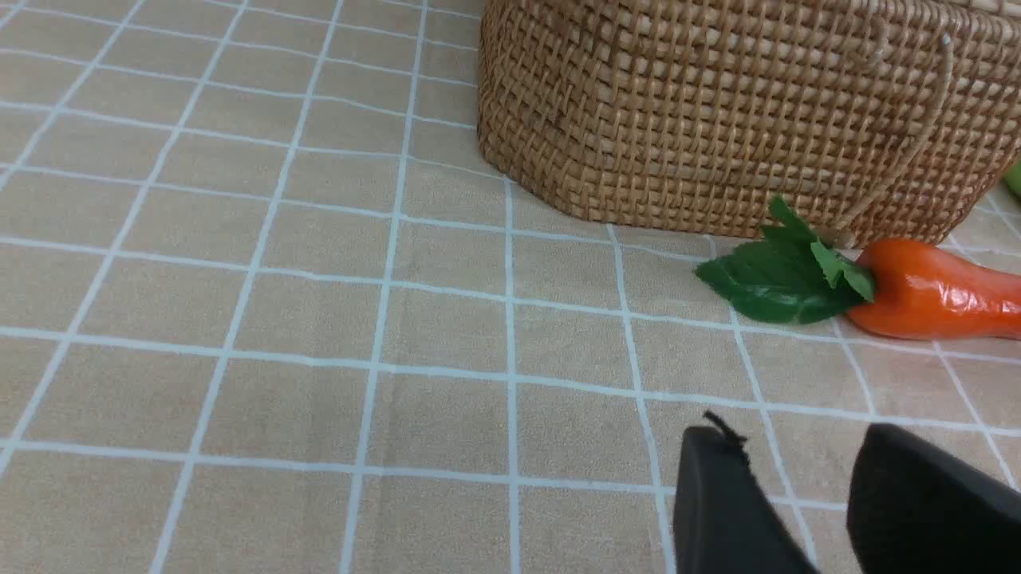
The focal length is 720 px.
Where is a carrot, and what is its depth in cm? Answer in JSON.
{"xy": [934, 292], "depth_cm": 29.6}
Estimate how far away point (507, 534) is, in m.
0.220
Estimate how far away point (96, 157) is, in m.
0.300
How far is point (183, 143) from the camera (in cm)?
32.0
